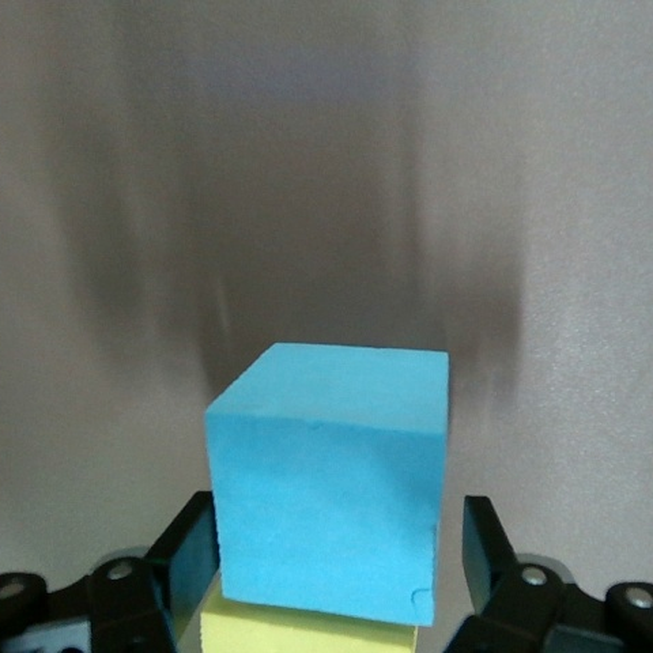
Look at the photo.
Prompt: Seen in this image, does the gripper lie left or right of the yellow block at (233, 626)?
Response: right

Prompt: In the image, going from the light-blue block at (327, 436) to the yellow block at (233, 626), is the direction up or down?
Response: down

